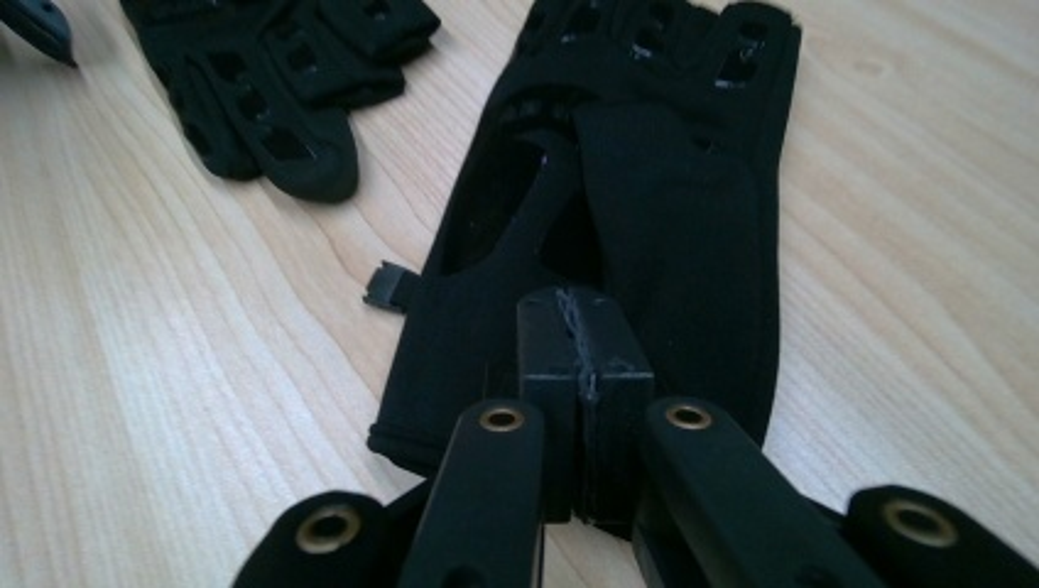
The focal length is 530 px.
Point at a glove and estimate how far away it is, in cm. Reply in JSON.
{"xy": [616, 199], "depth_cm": 15.3}
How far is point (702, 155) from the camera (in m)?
0.164
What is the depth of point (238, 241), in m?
0.167
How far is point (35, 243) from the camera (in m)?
0.169
